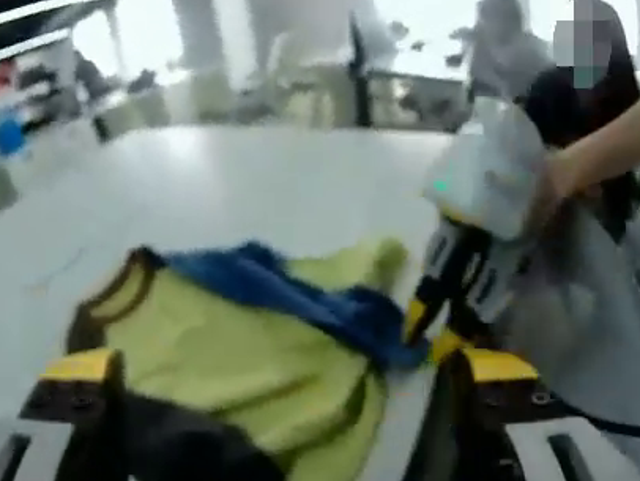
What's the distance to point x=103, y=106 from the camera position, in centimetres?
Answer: Roughly 222.6 centimetres from the viewpoint.
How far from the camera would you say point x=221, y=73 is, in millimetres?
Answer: Approximately 3506 millimetres.
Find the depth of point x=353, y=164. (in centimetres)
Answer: It's 65.1 centimetres away.
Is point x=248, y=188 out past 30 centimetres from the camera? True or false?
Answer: True
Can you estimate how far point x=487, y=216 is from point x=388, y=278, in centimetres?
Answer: The distance is about 20.7 centimetres.
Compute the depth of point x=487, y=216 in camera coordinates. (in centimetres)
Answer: About 17.7 centimetres from the camera.
